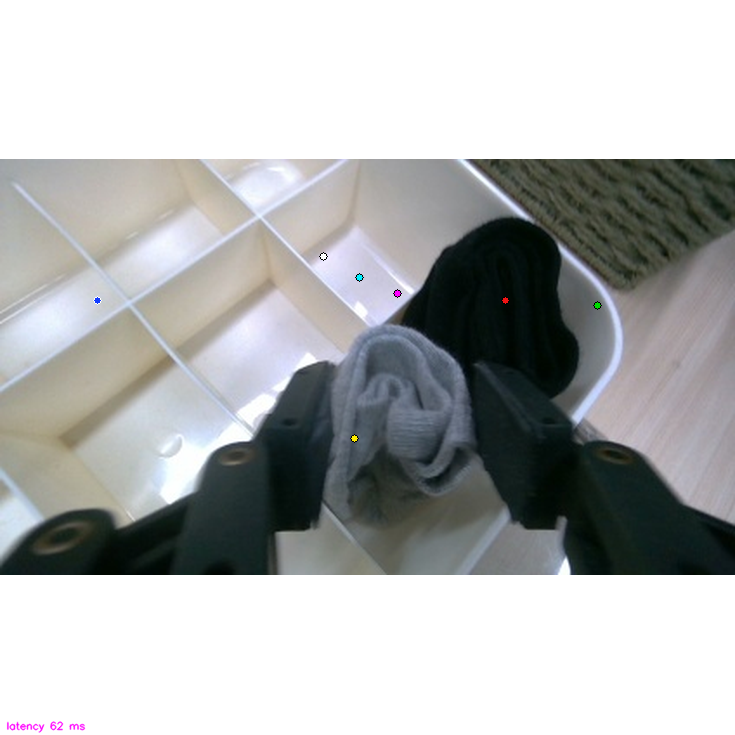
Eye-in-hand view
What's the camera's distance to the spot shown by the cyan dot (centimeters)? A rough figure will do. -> 20 cm
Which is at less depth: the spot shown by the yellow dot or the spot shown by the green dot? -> the spot shown by the yellow dot
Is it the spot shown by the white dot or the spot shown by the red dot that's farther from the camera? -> the spot shown by the white dot
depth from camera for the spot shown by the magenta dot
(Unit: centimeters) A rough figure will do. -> 20 cm
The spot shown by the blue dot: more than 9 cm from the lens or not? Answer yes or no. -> yes
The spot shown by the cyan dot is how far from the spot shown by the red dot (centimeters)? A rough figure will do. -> 9 cm
